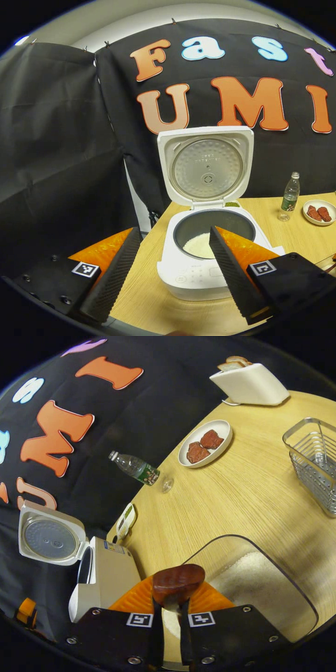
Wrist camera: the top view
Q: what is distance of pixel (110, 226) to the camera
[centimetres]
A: About 88.4 centimetres from the camera.
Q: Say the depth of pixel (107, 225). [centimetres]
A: Close to 85.5 centimetres.
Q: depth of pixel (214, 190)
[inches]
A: Depth: 16.5 inches.
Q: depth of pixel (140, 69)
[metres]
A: It's 0.747 metres away.
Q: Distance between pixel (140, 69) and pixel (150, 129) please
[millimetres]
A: 480 millimetres
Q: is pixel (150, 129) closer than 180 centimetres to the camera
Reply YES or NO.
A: YES
